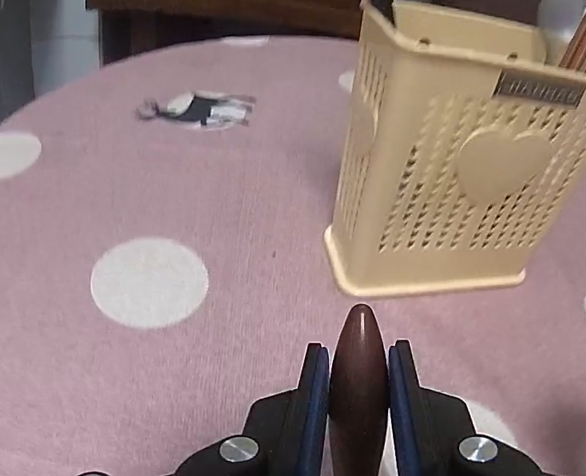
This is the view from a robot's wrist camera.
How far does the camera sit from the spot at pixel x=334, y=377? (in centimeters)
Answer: 11.8
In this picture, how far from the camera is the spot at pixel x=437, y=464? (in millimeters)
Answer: 76
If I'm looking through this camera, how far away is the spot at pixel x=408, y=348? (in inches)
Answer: 4.4
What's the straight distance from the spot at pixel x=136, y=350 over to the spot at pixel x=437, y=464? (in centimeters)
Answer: 19.7
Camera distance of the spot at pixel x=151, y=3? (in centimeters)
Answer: 73.1
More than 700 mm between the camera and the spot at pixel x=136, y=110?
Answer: No.
